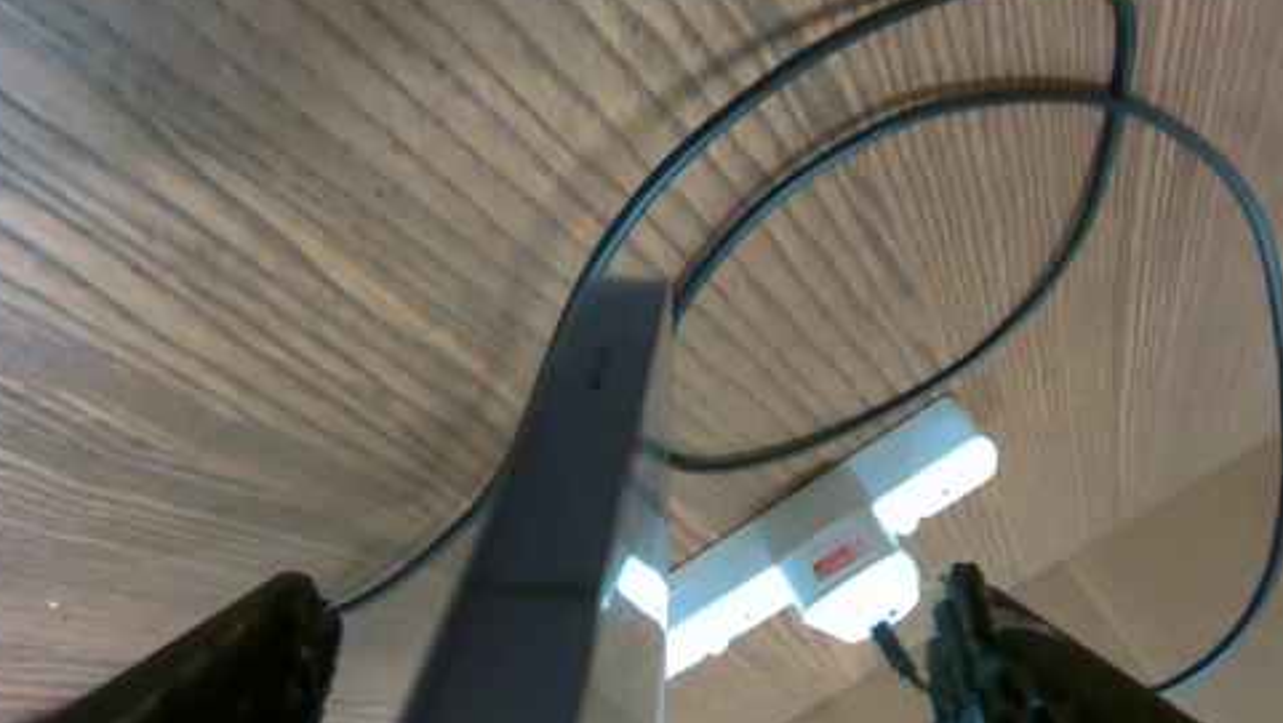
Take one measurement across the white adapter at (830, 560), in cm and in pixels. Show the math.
True span ≈ 6.3 cm
Endpoints: (790, 498), (873, 625)
Apparent span = √((873 − 790)² + (625 − 498)²) = 152 px
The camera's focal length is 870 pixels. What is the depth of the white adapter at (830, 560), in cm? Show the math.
Distance from the camera = focal length × true span ÷ apparent span = 870 × 6.3 ÷ 152 = 36.1 cm
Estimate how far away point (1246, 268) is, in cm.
41.2
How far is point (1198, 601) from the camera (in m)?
0.642
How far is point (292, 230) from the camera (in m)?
0.187
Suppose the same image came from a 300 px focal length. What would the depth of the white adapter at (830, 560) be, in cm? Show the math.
Distance from the camera = focal length × true span ÷ apparent span = 300 × 6.3 ÷ 152 = 12.4 cm
